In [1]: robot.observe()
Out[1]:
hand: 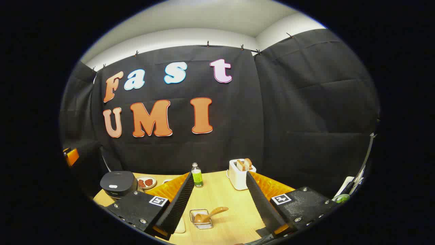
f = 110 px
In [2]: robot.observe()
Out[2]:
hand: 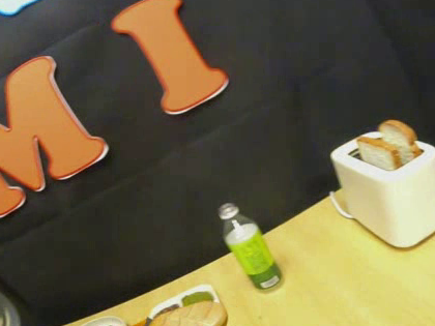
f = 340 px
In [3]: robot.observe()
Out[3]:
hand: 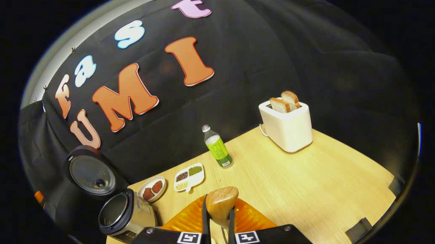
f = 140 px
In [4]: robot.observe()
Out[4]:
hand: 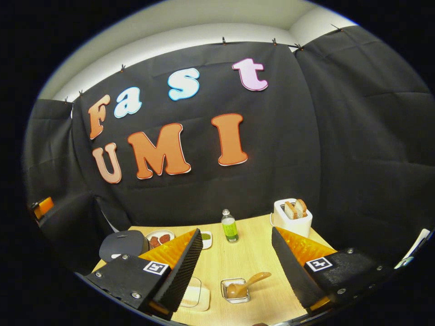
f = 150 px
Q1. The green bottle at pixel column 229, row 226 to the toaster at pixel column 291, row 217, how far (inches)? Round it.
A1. Approximately 11in.

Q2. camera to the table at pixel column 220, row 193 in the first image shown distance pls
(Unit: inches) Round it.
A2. Around 21in.

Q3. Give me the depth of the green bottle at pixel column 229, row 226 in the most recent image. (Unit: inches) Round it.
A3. 23in from the camera.

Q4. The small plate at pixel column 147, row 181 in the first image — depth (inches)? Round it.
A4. Close to 23in.

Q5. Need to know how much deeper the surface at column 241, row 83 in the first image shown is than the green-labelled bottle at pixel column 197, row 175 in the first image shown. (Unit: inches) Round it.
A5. Roughly 12in farther from the camera.

